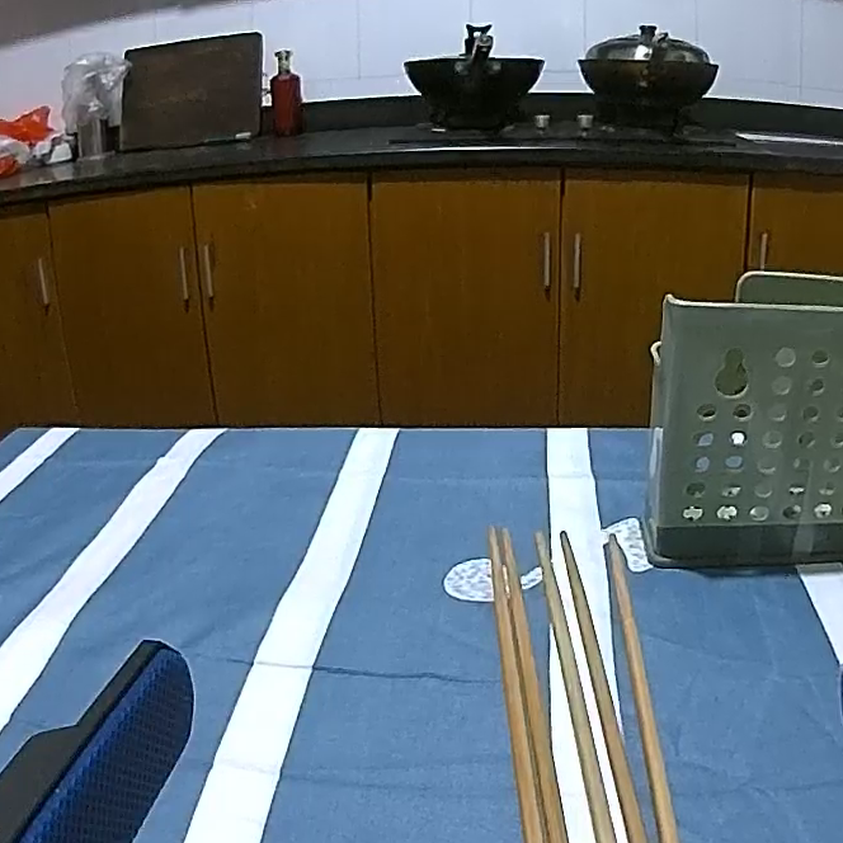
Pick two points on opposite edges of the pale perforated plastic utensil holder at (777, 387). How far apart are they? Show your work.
Actual span ≈ 15.9 cm
Opposite edges: (779, 564), (792, 275)
Apparent span = √((792 - 779)² + (564 - 275)²) = 289 px
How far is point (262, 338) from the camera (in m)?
1.63
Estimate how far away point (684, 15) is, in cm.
188.1
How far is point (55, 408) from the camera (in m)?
1.69
